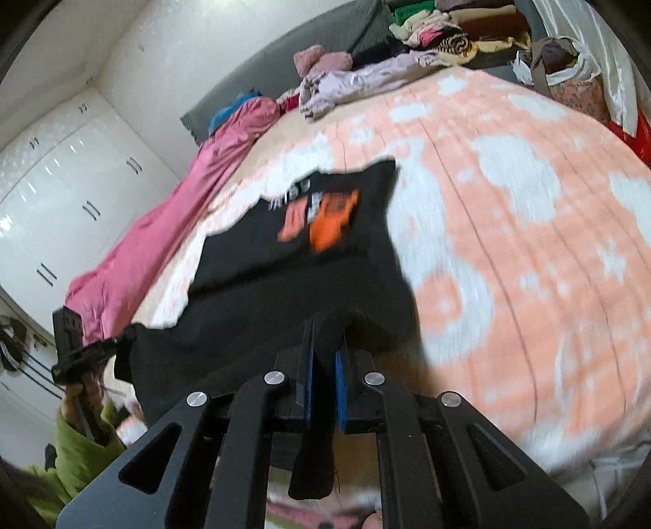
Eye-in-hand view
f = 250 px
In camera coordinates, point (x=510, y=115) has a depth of 25.9 cm.
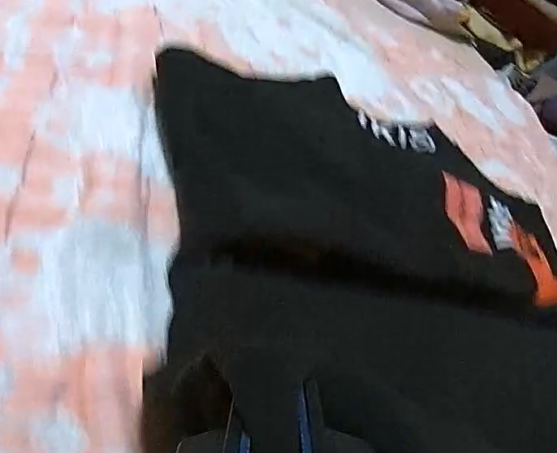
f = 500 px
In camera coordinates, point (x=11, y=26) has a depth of 30.5 cm.
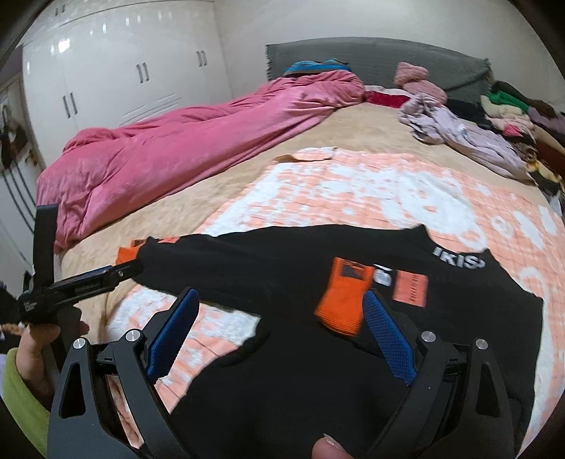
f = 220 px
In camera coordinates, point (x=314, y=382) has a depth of 16.4 cm.
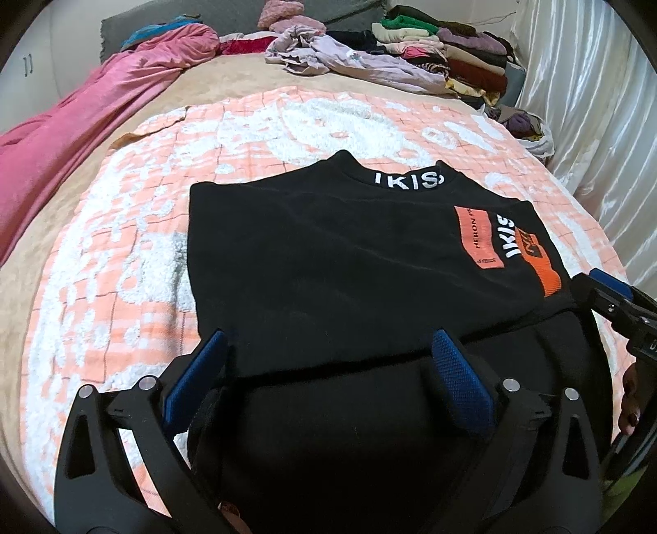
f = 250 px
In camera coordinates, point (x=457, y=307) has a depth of 15.2 cm.
